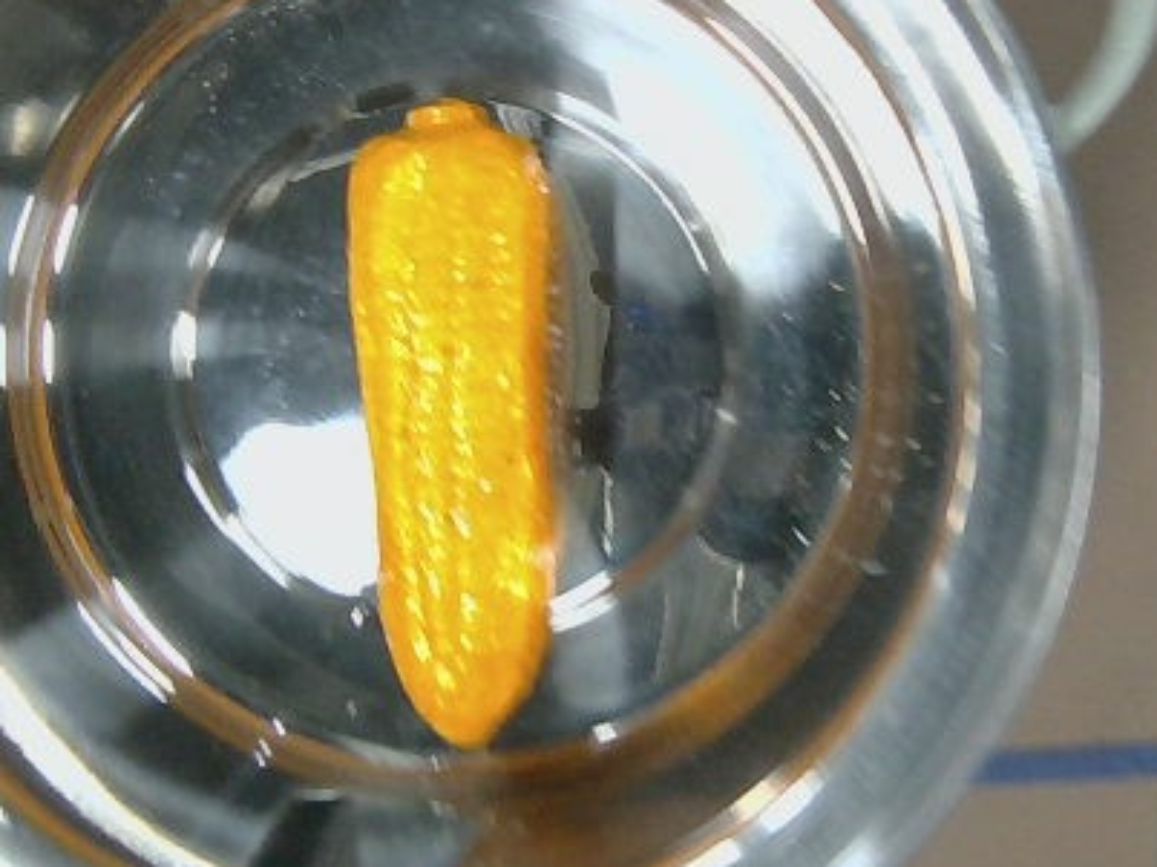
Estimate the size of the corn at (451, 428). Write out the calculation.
True size ~ 13.7 cm
Endpoints: (451, 102), (451, 741)
Size in the image = 741 - 102 = 639 px
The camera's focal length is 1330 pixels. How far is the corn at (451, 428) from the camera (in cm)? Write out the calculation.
Depth = focal length * true size / size in the image = 1330 * 13.7 / 639 = 28.5 cm
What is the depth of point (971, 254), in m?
0.229
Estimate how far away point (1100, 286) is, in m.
0.348
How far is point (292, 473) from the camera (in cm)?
31.7
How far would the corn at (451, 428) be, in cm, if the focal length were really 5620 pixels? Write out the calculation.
Depth = focal length * true size / size in the image = 5620 * 13.7 / 639 = 120.5 cm
